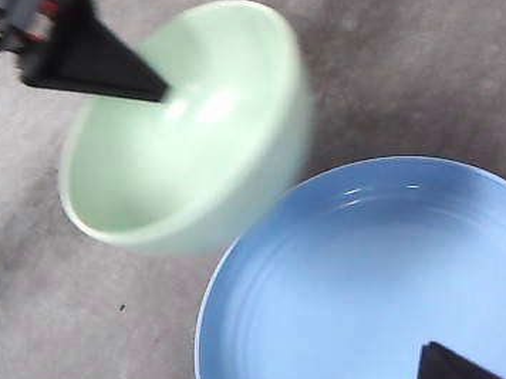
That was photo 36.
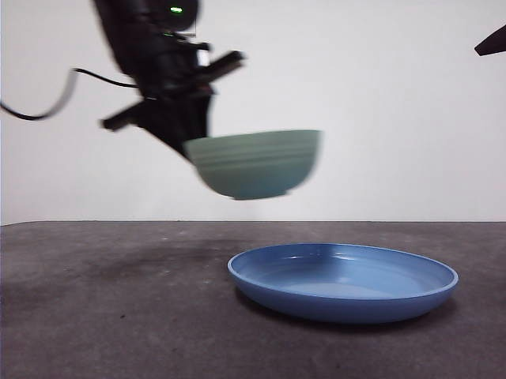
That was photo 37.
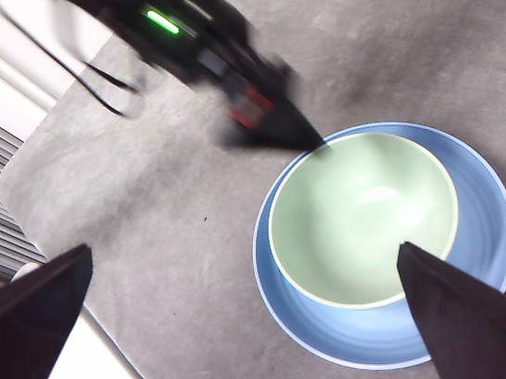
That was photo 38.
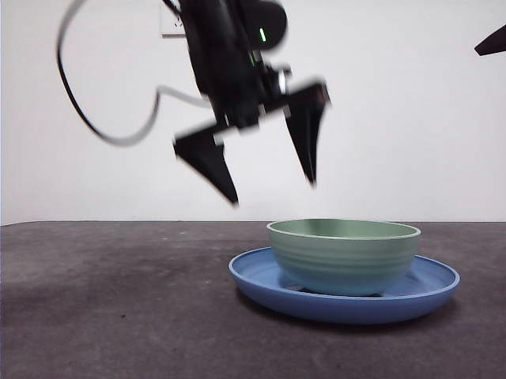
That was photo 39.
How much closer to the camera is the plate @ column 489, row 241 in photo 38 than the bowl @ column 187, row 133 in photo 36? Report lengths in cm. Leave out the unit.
10
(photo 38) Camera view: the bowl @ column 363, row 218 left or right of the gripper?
right
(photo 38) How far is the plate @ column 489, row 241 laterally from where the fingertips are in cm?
right 17
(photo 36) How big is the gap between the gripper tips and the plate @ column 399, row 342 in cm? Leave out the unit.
24
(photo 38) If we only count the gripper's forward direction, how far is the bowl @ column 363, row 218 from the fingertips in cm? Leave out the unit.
20
